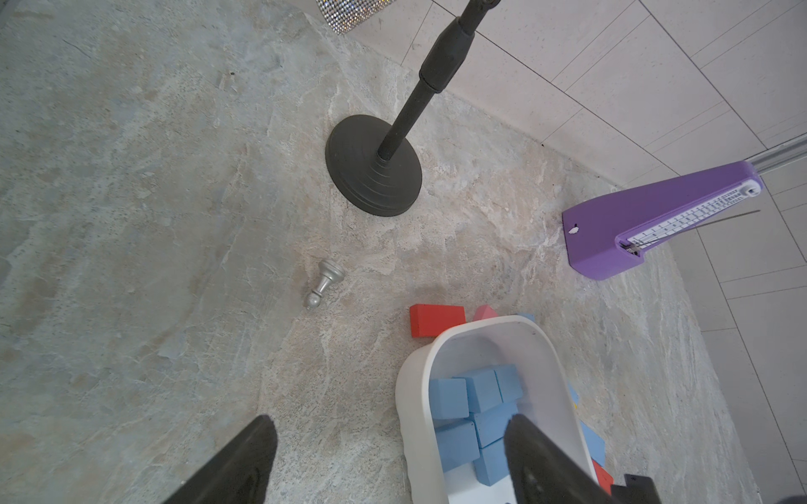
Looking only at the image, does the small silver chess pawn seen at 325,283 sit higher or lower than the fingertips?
higher
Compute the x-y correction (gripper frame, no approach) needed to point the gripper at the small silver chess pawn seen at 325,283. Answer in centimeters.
left 5.6 cm, down 3.1 cm
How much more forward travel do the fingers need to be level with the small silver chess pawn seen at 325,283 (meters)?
0.140 m
